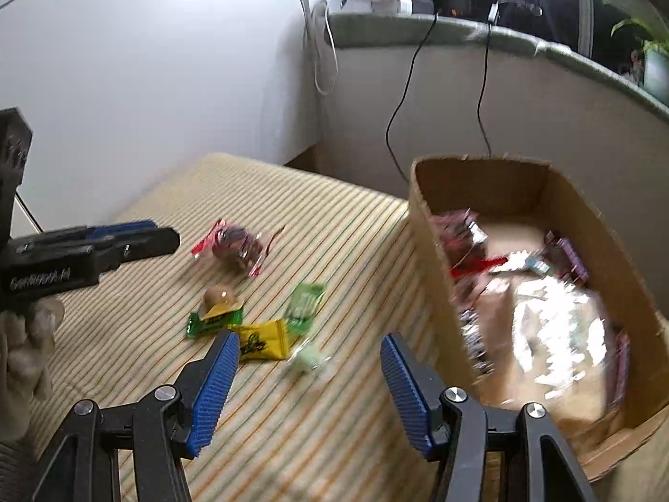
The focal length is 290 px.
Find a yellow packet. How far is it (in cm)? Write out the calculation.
Location: (264, 340)
Edge pixels: (257, 324), (262, 359)
Size in the image = sqrt((262 - 257)^2 + (359 - 324)^2) = 35 px
Actual size: about 2.5 cm
Distance from the camera = focal length * actual size / size in the image = 290 * 2.5 / 35 = 20.7 cm
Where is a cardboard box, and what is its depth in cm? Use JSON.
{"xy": [517, 192], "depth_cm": 23.5}
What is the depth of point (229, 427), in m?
0.16
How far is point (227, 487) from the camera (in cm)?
13.3
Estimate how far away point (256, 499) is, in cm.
12.7
